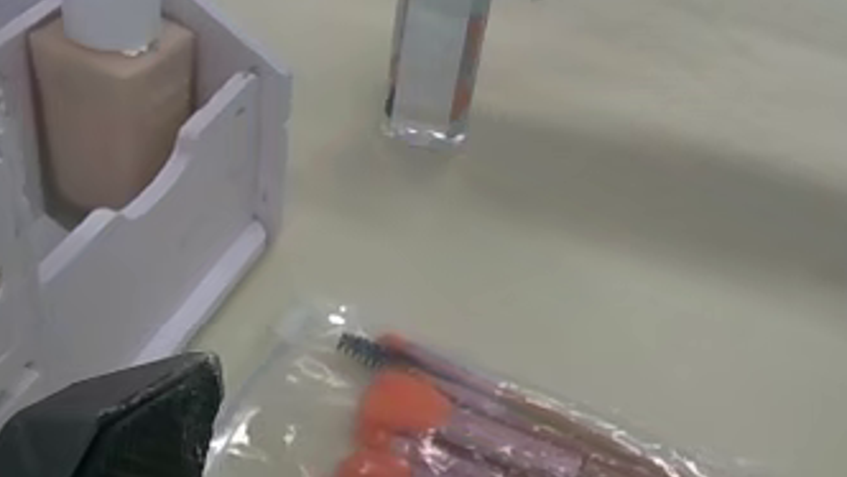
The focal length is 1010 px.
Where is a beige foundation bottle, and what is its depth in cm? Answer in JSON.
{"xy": [113, 65], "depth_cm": 25.0}
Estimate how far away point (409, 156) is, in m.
0.370
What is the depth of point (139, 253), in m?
0.249
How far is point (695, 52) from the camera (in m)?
0.459
